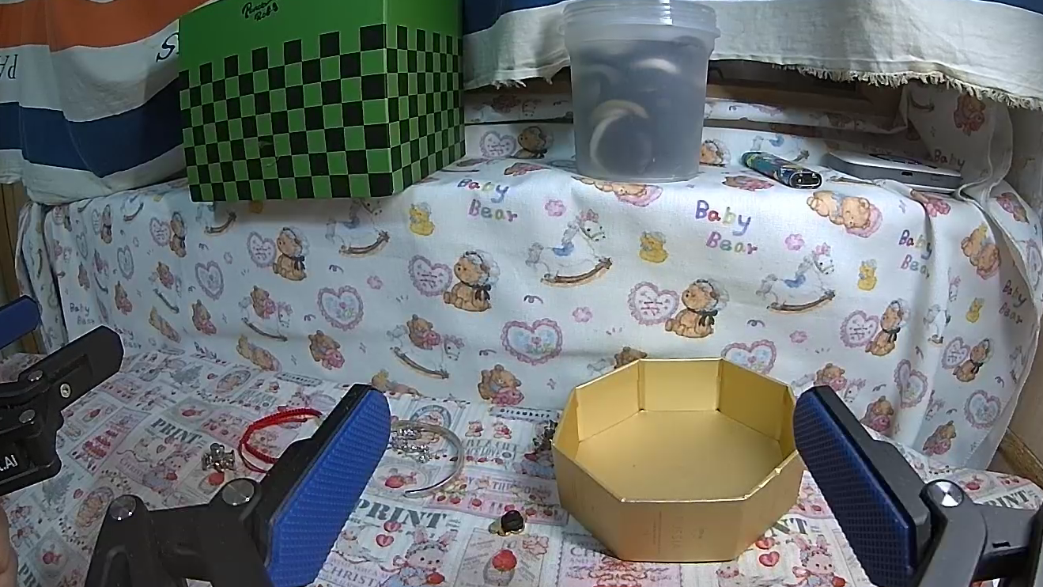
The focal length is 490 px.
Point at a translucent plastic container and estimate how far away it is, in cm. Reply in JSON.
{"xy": [639, 51], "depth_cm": 24.6}
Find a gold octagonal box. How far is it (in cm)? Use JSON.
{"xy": [674, 459], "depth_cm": 24.4}
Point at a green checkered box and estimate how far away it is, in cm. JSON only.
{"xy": [318, 84], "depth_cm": 22.1}
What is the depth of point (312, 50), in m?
0.214
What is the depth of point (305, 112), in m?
0.226
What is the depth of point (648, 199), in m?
0.252
